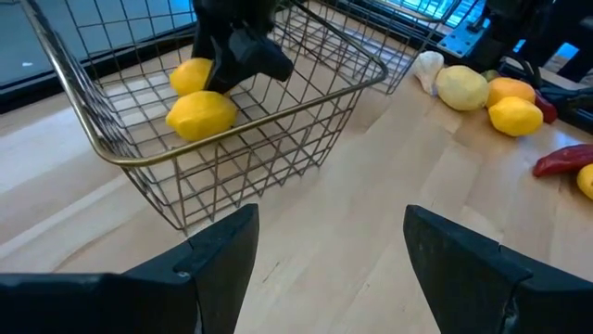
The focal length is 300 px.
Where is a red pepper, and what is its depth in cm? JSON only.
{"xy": [571, 158], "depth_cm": 37.2}
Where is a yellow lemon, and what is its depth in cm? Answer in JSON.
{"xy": [188, 78], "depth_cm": 32.7}
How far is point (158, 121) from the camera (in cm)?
33.7
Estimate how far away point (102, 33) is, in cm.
40.4
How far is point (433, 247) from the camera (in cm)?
8.6
